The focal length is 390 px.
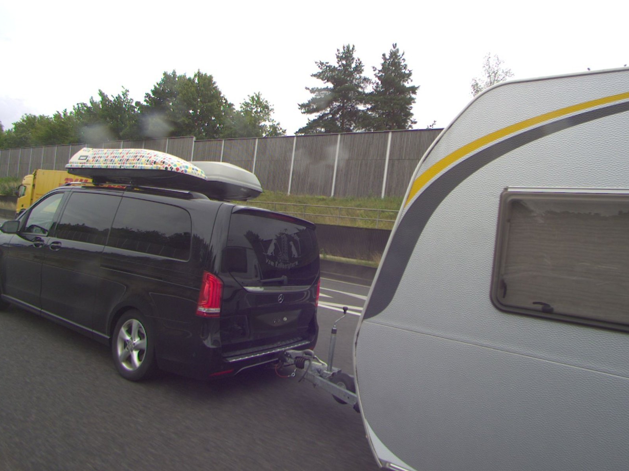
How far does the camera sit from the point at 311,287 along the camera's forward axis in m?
2.78

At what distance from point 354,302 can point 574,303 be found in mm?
1641

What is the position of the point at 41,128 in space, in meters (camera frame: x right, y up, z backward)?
(-39.81, 15.05, -59.20)

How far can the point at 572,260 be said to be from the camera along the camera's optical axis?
170 centimetres

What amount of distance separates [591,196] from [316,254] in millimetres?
1652

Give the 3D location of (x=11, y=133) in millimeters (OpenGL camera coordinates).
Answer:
(-56376, 18252, -75843)

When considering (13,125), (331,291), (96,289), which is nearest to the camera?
(331,291)

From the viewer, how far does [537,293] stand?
1.85 meters

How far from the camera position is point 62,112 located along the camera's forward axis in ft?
192

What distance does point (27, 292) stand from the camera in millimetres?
4961

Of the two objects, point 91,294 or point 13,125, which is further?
point 13,125

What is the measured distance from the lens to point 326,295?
8.89 ft

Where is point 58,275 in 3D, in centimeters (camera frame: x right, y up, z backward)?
(-291, -44, -456)

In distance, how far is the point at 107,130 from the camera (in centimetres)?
4549

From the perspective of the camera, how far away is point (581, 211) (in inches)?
67.1

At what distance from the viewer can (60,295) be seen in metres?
4.46

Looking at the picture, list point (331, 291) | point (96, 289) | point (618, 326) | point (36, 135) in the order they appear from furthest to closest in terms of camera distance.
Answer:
point (36, 135) > point (96, 289) > point (331, 291) > point (618, 326)

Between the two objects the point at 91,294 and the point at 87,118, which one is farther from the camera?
the point at 87,118

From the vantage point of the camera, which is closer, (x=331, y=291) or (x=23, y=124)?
(x=331, y=291)

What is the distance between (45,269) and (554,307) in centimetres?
518

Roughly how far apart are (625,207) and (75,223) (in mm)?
5248

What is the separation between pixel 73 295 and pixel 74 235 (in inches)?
28.9

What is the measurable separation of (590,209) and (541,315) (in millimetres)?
509
